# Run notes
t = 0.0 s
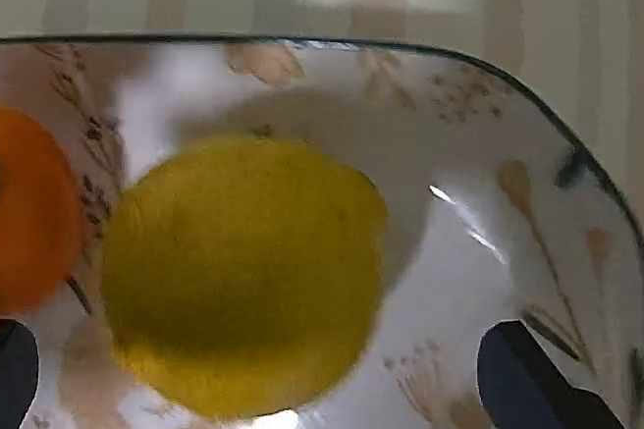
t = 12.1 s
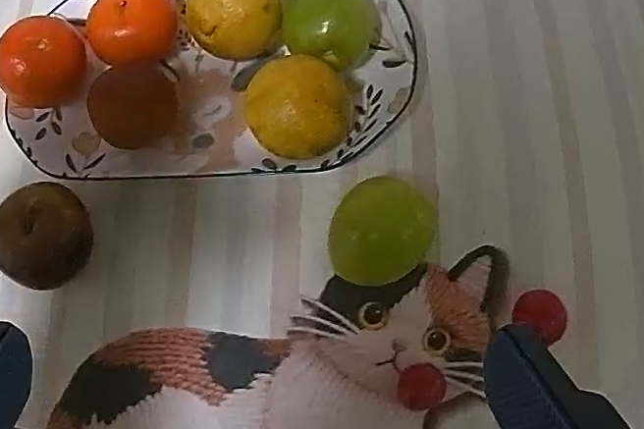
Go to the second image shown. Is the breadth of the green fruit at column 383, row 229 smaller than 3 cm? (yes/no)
No.
